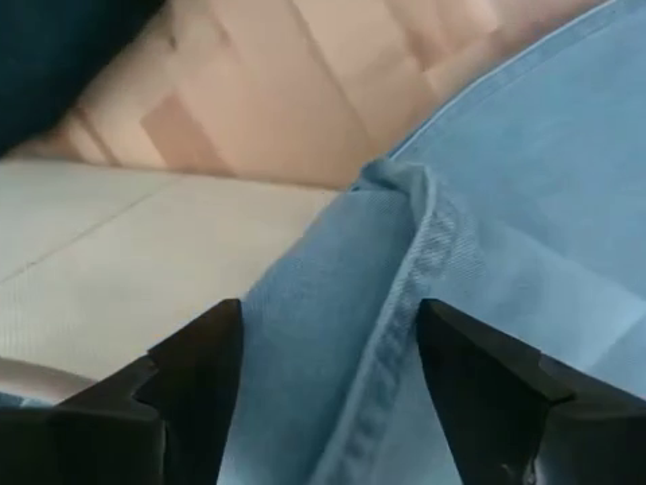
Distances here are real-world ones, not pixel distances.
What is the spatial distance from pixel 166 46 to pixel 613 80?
0.786 feet

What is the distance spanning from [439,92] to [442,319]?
183mm

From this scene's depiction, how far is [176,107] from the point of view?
0.917 ft

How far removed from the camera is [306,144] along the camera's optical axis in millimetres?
271

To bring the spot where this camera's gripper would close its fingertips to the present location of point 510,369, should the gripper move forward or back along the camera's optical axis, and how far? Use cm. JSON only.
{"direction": "back", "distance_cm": 3.9}

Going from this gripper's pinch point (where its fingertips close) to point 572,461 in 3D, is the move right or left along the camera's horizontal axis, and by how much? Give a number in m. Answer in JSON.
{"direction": "right", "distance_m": 0.031}

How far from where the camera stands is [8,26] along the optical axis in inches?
9.06

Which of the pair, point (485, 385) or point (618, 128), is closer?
point (485, 385)

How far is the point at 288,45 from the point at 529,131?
5.38 inches

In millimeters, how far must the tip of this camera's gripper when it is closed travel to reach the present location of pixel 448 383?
32

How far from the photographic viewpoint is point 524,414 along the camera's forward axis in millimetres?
67

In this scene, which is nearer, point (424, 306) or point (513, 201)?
point (424, 306)

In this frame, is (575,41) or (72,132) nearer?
(575,41)

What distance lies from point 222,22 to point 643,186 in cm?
23.7

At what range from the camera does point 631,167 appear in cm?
21.7

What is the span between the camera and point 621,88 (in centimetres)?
20.5

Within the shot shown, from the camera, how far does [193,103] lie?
276 millimetres

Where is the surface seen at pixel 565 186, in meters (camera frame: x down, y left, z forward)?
(-0.027, -0.118, 0.223)

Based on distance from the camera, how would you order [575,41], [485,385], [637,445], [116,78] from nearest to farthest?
[637,445]
[485,385]
[575,41]
[116,78]

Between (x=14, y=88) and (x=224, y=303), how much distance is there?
24.5 cm

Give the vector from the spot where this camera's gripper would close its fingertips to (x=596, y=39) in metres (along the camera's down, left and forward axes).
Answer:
(-0.107, -0.117, 0.089)

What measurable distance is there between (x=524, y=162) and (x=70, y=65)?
254 mm

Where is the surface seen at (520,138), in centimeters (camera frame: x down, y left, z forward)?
(-5.0, -9.4, 21.7)

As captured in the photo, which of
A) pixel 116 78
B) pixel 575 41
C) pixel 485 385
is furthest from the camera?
pixel 116 78

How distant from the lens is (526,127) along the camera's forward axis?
0.215 m

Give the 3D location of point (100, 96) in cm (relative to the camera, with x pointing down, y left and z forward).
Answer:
(-10.1, 15.3, 28.7)

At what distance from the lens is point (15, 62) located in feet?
0.783
